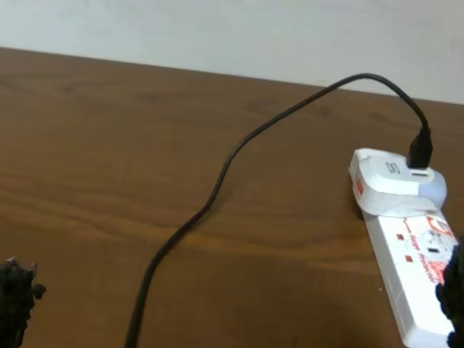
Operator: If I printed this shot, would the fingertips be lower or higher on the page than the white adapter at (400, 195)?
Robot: lower
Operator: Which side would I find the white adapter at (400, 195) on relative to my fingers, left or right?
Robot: right
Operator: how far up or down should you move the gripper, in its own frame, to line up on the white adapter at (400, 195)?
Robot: down 0.100 m
